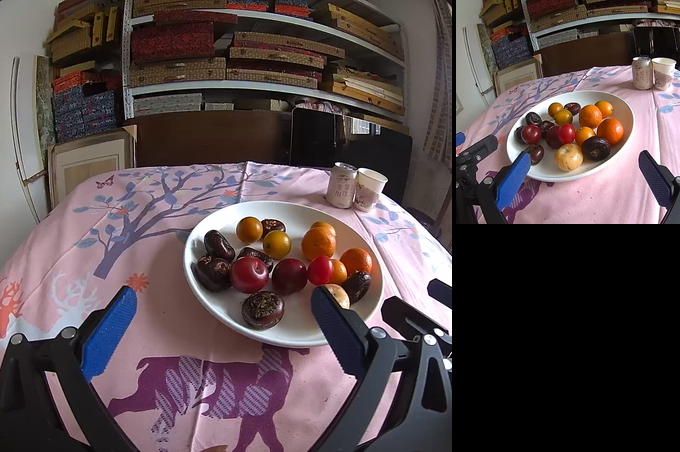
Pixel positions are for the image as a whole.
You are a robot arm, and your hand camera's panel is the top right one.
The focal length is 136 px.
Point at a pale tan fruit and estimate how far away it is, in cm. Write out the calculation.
Position in the image: (569, 157)
Opposite edges: (555, 162), (582, 152)
Size in the image = √((582 - 555)² + (162 - 152)²) = 29 px
True size ≈ 4.0 cm
Distance = focal length · true size / size in the image = 136 · 4.0 / 29 = 18.8 cm
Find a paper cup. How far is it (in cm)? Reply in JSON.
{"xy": [663, 73], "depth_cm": 31.0}
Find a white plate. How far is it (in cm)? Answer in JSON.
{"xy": [626, 105], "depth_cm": 26.6}
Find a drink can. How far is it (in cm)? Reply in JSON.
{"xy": [642, 73], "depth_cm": 34.7}
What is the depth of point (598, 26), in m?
1.101
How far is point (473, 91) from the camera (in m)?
1.054
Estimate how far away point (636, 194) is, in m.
0.146
